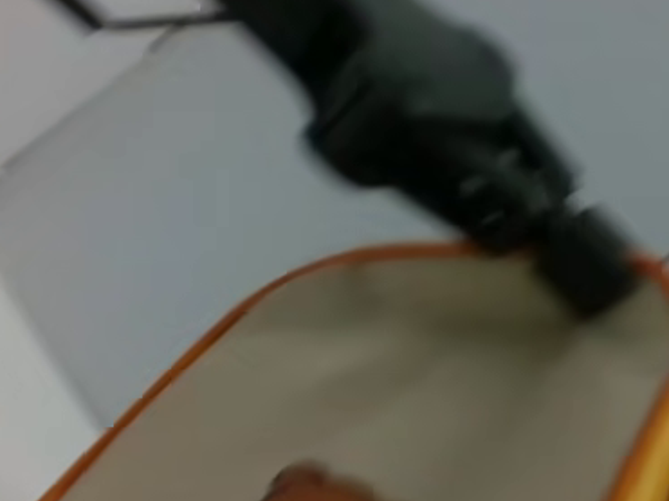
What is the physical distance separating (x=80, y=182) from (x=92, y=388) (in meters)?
0.166

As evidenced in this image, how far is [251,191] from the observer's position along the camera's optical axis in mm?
727

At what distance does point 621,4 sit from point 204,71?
11.74 inches

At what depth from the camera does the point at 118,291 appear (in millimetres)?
729

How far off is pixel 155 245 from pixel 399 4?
536 millimetres

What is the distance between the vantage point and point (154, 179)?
30.21 inches

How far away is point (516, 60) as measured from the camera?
694 mm

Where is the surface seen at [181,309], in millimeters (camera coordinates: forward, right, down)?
(701, -96, 37)

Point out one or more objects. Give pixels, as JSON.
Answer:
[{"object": "zipper", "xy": [659, 500]}, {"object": "bag", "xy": [395, 429]}]

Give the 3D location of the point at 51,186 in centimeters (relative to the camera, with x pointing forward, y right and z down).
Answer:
(80.3, -19.9, -4.5)

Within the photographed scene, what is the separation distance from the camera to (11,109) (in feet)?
2.592

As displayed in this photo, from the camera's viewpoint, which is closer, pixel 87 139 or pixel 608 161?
pixel 608 161

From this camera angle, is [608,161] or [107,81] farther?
[107,81]

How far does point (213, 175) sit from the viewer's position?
748 mm

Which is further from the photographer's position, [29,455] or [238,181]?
[238,181]

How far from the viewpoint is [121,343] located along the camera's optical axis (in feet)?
2.318

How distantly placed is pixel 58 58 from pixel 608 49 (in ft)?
1.234

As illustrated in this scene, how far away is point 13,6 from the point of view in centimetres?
74.5
